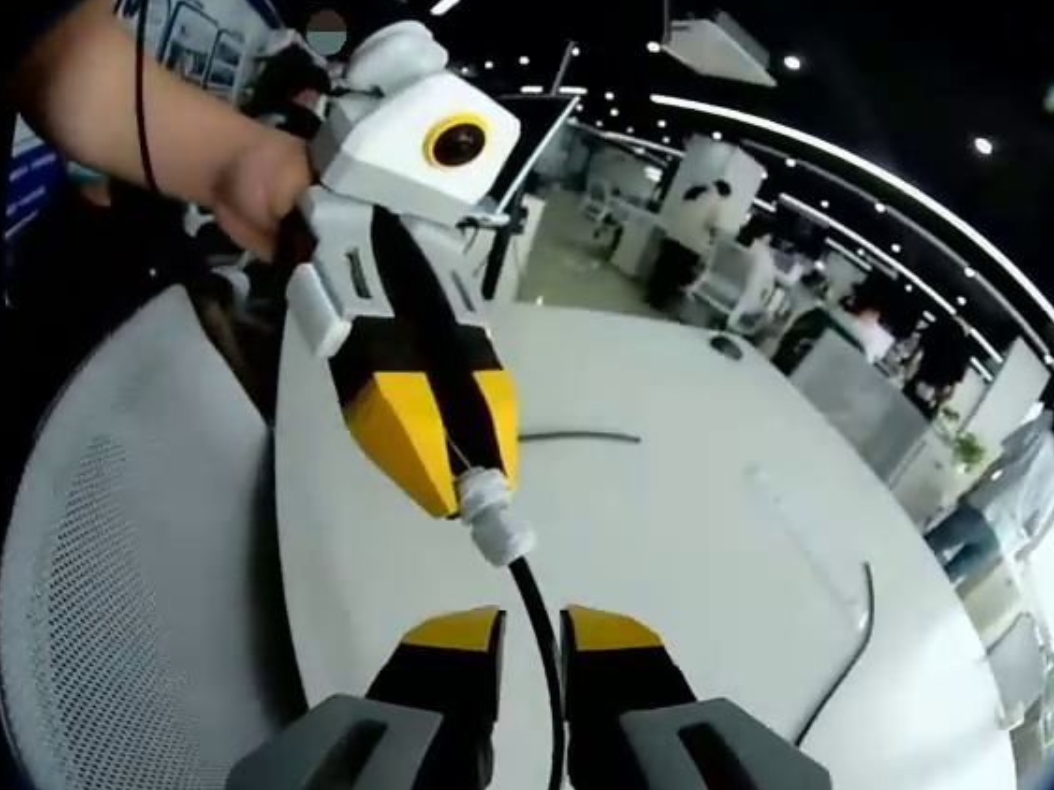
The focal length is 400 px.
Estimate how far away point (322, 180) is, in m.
0.122
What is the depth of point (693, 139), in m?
3.773
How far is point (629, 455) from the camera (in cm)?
45.7
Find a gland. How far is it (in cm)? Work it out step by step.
Location: (489, 510)
Opposite edges: (467, 470), (514, 560)
Apparent span = √((514 - 467)² + (560 - 470)²) = 102 px
Physical span ≈ 3.1 cm
Distance from the camera = focal length · physical span / apparent span = 400 · 3.1 / 102 = 12.2 cm
